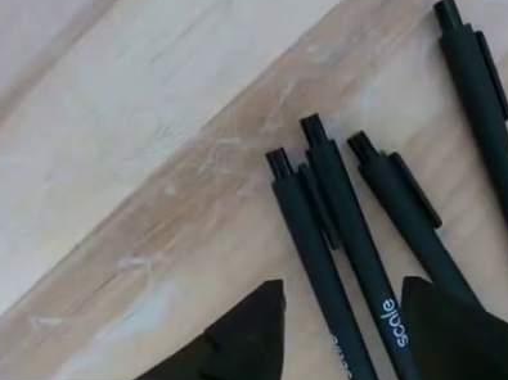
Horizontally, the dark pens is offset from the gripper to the right.
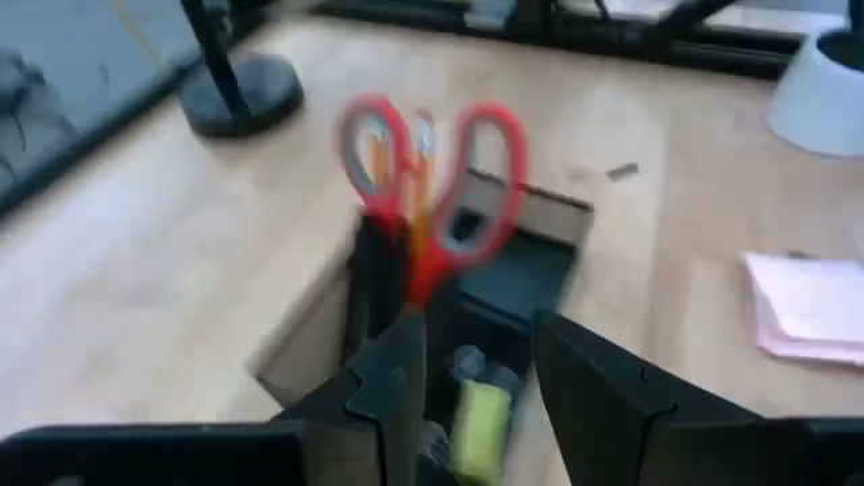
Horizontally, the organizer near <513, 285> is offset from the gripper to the right.
